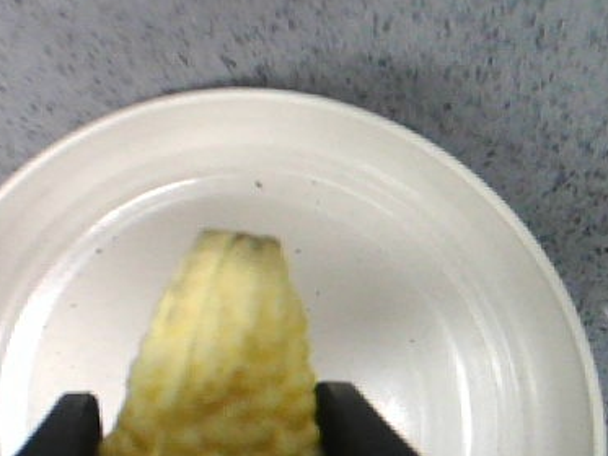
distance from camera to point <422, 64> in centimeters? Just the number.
27
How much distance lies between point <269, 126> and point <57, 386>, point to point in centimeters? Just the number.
11
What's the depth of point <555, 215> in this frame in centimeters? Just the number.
27
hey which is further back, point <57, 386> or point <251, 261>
point <57, 386>
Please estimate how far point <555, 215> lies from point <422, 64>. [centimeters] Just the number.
6
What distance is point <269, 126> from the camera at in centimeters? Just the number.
25
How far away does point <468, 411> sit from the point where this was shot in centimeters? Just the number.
26
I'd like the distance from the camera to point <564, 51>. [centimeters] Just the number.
27
